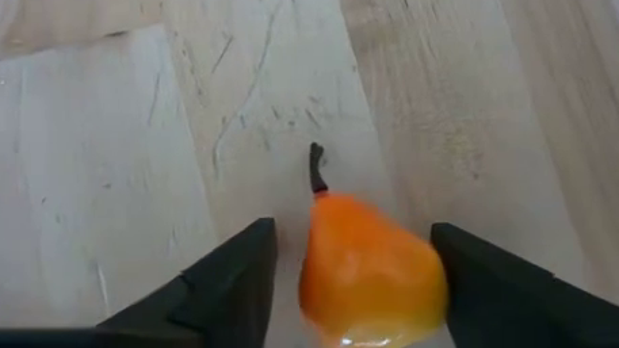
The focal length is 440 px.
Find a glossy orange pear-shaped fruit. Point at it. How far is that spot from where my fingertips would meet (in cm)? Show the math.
Where the fingertips would meet: pixel (354, 239), depth ≈ 11.0 cm
Glossy orange pear-shaped fruit: pixel (367, 272), depth ≈ 8.5 cm
Ahead = object depth − fingertip depth = 8.5 − 11.0 = -2.5 cm
Right of the fingertips ≈ 0.0 cm
Down from the fingertips ≈ 0.2 cm
Straight-line distance = √(ahead² + right² + down²) = √((-2.5)² + 0.0² + 0.2²) = 2.5 cm
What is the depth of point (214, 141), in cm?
11.1
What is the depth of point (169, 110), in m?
0.111
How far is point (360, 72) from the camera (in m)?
0.116
